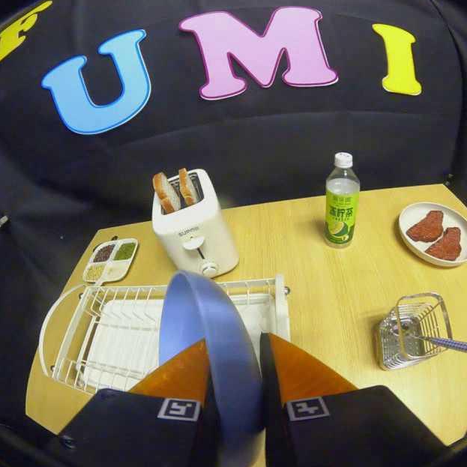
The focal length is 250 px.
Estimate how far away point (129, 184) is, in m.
0.649
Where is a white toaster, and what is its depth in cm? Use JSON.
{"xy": [190, 229], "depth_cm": 38.7}
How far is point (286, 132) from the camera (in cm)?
57.8
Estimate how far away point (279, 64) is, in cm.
44.0
